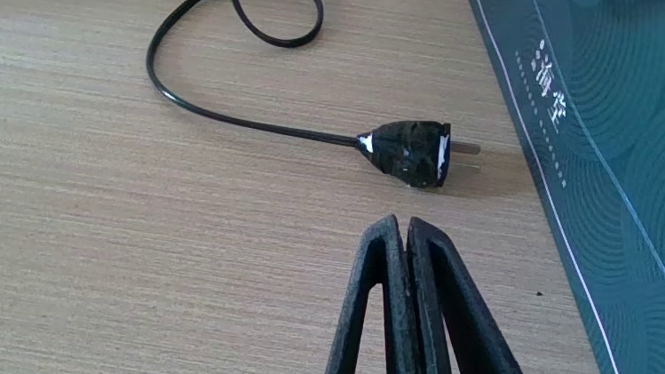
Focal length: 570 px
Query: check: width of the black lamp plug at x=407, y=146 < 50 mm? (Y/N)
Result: Y
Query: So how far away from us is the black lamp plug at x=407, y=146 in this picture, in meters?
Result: 0.251 m
